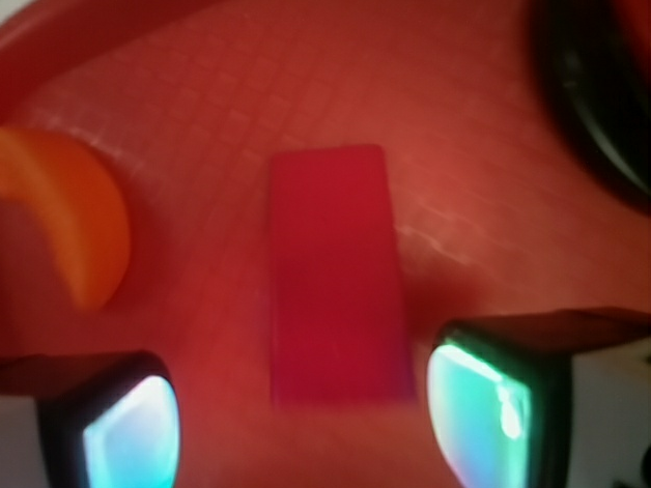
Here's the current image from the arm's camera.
For this image, determine the depth of the surface at (x=453, y=239). I need it in meters. No need to be exact.
0.09
For this image, determine the depth of the tray seen at (x=459, y=131). I need it in meters. No need to be exact.
0.09
For this image, determine the depth of the surface at (x=57, y=233). I need it in meters. No need to be exact.
0.08
